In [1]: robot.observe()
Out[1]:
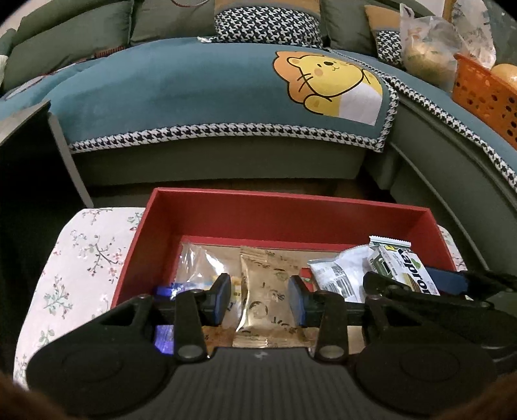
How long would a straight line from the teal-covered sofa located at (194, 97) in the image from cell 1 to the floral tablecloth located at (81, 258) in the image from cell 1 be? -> about 30.7 centimetres
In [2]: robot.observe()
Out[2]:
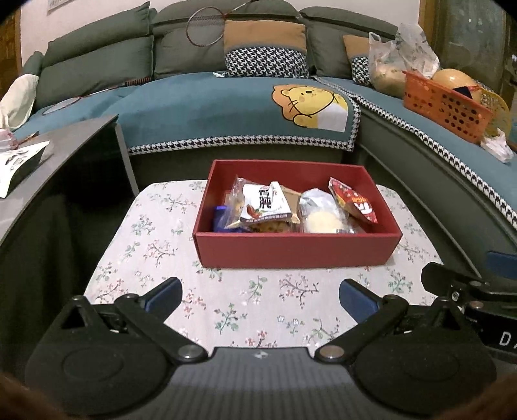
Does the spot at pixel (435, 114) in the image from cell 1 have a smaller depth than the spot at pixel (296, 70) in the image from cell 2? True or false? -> true
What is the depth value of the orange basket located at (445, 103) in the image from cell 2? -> about 44.2 centimetres
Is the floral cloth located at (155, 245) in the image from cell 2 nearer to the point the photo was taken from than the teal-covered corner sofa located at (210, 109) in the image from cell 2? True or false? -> true
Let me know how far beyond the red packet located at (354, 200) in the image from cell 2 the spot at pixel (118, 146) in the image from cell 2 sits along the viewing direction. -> about 18.7 centimetres
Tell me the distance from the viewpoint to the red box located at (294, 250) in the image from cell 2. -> about 30.7 centimetres
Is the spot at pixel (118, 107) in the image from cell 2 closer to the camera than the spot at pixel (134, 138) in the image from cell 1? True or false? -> false
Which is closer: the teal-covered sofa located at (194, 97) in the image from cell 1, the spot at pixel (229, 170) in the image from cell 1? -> the teal-covered sofa located at (194, 97) in the image from cell 1
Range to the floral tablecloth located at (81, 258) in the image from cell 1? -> about 22.3 centimetres
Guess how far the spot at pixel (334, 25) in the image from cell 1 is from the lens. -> about 66.4 centimetres
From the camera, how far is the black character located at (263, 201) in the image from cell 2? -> about 33.1 centimetres
